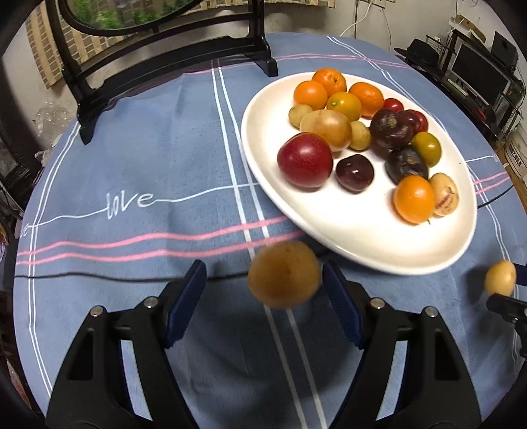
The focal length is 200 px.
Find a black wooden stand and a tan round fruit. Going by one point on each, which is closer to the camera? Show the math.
Black wooden stand: at (171, 63), depth ≈ 25.5 cm
Tan round fruit: at (283, 274), depth ≈ 10.7 cm
Depths: 10.7 < 25.5
Closer to the camera: tan round fruit
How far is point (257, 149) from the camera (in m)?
0.149
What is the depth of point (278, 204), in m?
0.117
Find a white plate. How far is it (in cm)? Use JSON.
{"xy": [362, 259], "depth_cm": 10.0}
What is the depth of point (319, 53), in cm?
30.7
